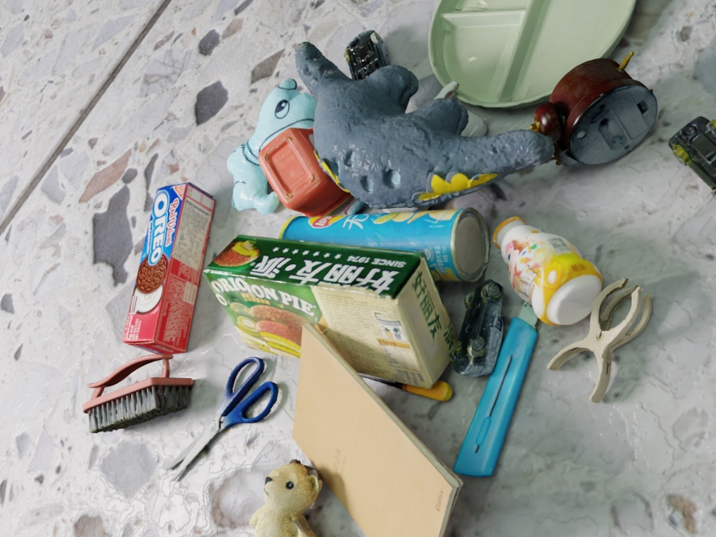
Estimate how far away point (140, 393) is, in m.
0.846
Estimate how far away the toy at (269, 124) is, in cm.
90.5
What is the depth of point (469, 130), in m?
0.769
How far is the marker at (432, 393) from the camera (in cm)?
71.3
